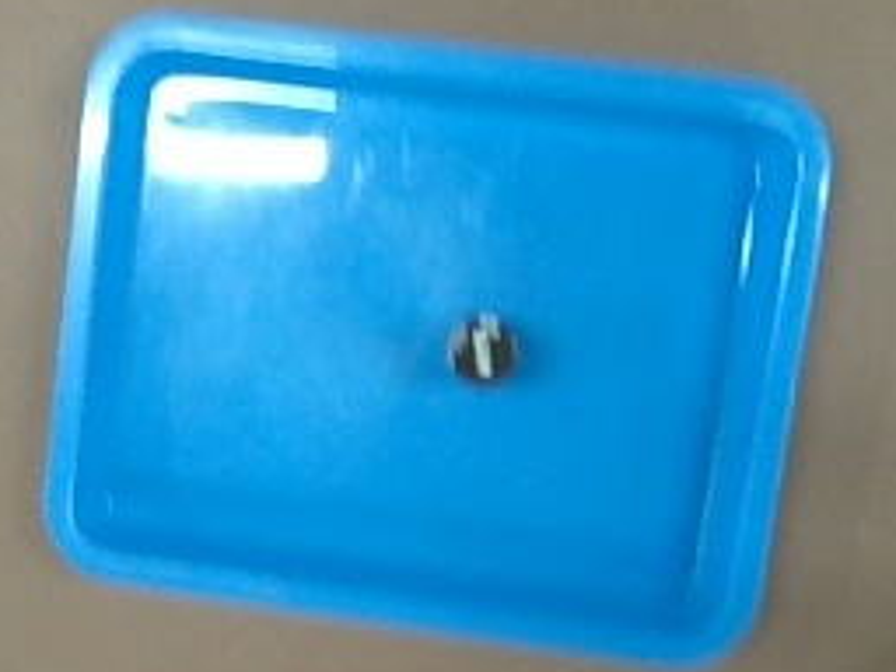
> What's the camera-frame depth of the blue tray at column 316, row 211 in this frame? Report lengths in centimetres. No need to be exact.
64 centimetres
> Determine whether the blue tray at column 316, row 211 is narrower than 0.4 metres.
yep
